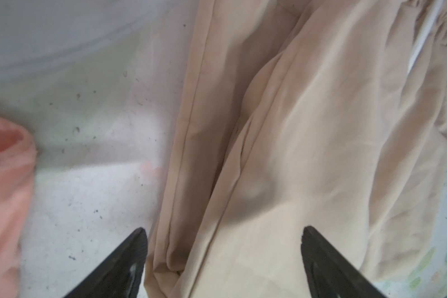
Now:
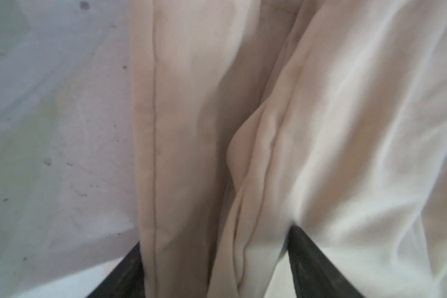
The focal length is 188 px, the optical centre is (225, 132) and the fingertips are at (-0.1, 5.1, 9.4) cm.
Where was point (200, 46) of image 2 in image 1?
[237, 16]
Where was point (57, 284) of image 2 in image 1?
[108, 167]
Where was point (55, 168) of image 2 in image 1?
[128, 80]
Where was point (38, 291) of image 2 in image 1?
[96, 168]
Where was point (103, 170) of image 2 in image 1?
[156, 91]
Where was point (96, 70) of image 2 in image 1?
[167, 22]
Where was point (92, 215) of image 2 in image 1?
[142, 120]
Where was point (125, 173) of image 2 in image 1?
[168, 97]
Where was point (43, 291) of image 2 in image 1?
[99, 168]
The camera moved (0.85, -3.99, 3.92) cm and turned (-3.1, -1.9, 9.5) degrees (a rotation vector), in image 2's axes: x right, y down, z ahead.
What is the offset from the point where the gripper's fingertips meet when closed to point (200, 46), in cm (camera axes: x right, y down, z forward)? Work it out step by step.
Same point in image 1: (237, 16)
Lens distortion: small, but non-square pixels can throw off triangulation
Estimated depth ≈ 7.7 cm
Right of the camera ≈ -1.0 cm
Down from the camera ≈ -3.3 cm
Offset = (right, down, depth) - fingertips = (-1.0, -3.3, 7.7) - (-0.1, 5.1, 9.4) = (-0.9, -8.4, -1.7) cm
Between the fingers? no
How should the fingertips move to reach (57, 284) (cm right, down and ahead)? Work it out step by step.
Same point in image 1: (108, 167)
Lens distortion: small
Without the rotation = (108, 167) rotated by (3.1, 1.9, -9.5) degrees = (124, 174)
Disparity in y = 174 - 284 = -110 px
Pixels from centre = 174 - 132 = 42 px
Depth = (focal length * move down - pixels from centre * move ahead) / disparity = (188 * (-3.99) - 42 * 3.92) / (-110) = (-750.12 - 164.64) / (-110) = -914.76 / (-110) = 8.3 cm
Right of the camera ≈ -7.5 cm
Down from the camera ≈ 6.3 cm
Offset = (right, down, depth) - fingertips = (-7.5, 6.3, 8.3) - (-0.1, 5.1, 9.4) = (-7.4, 1.2, -1.1) cm
Between the fingers? no
